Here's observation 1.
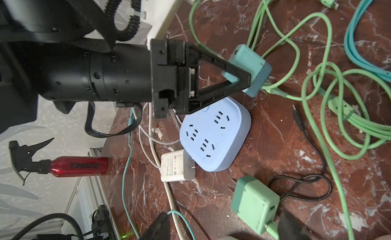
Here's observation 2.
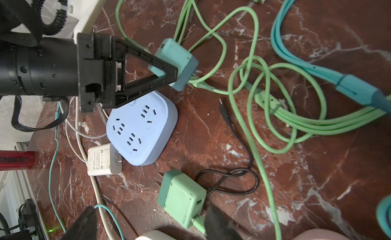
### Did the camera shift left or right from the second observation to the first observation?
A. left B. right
A. left

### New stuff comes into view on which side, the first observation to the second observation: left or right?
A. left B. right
B. right

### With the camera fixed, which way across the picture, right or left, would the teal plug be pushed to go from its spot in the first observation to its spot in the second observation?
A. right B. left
B. left

